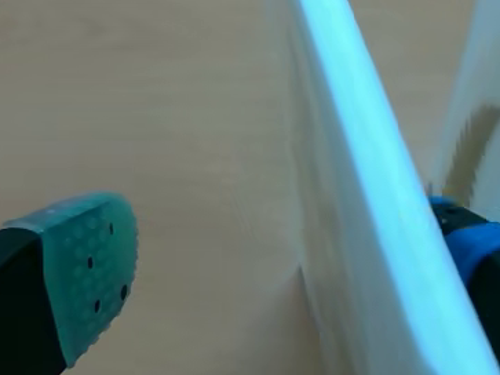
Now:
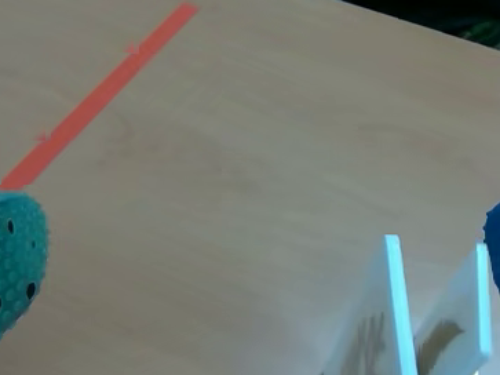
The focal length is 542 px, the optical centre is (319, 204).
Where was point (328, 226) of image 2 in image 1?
[272, 61]
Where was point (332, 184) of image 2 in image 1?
[266, 6]
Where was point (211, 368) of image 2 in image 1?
[134, 300]
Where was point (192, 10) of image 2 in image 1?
out of view
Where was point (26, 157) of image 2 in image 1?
out of view
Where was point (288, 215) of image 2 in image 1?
[211, 62]
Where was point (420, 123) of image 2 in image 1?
out of view
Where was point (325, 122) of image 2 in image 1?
out of view
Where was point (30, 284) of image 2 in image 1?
on the gripper
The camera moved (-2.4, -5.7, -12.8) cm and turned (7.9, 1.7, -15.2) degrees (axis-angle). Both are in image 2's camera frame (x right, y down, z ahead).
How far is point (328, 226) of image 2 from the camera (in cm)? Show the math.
Match in image 1: (272, 61)
Lens distortion: small
Corrected for the turn = (272, 61) rotated by (-7.9, -1.7, 15.2) degrees = (286, 128)
Parallax in y = 128 - 226 = -98 px
Pixels from centre = 128 - 204 = -76 px
Depth = (focal length * move down - pixels from centre * move ahead) / parallax = (542 * (-5.7) - (-76) * (-12.8)) / (-98) = (-3089.4 - 972.8) / (-98) = -4062.2 / (-98) = 41.5 cm
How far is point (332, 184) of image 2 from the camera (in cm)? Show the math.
Match in image 1: (266, 6)
Lens distortion: small
Corrected for the turn = (266, 6) rotated by (-7.9, -1.7, 15.2) degrees = (295, 77)
Parallax in y = 77 - 184 = -107 px
Pixels from centre = 77 - 204 = -127 px
Depth = (focal length * move down - pixels from centre * move ahead) / parallax = (542 * (-5.7) - (-127) * (-12.8)) / (-107) = (-3089.4 - 1625.6) / (-107) = -4715 / (-107) = 44.1 cm
